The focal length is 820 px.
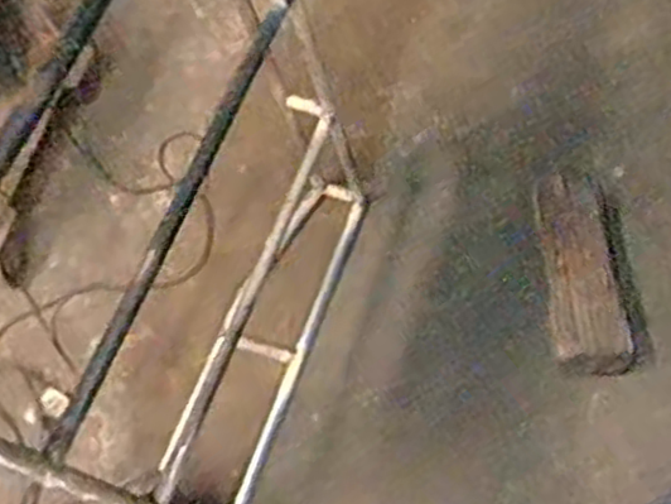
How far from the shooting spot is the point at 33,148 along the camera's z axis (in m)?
1.96

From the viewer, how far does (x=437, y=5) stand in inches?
87.89

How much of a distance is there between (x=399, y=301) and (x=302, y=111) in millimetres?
412

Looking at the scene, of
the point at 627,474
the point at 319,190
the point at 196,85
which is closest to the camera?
the point at 627,474

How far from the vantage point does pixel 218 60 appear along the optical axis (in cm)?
218.3

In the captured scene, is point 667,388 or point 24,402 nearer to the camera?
point 667,388

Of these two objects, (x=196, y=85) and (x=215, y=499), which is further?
(x=196, y=85)

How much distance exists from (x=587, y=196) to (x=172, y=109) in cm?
105.7

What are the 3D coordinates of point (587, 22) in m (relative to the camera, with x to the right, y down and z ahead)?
(0.521, -0.476, 1.667)

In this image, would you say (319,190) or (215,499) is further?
(319,190)

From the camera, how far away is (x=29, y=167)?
1959mm

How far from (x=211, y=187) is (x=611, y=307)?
2.984 ft

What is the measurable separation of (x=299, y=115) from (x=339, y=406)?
58.7 cm

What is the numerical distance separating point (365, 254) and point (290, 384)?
334 mm

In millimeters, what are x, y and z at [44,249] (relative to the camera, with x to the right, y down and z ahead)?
(-676, -5, 1997)

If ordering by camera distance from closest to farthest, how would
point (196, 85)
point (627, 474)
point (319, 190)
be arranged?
1. point (627, 474)
2. point (319, 190)
3. point (196, 85)

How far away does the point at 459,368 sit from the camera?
1.58 metres

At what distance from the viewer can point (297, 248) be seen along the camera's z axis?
5.927ft

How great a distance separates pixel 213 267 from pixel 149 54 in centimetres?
58.4

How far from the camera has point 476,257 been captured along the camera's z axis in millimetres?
1646

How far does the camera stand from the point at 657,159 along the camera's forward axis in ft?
5.13

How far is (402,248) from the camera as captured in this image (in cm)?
172.2

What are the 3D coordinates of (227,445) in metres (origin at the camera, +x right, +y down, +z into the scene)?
(-0.213, 0.385, 1.656)
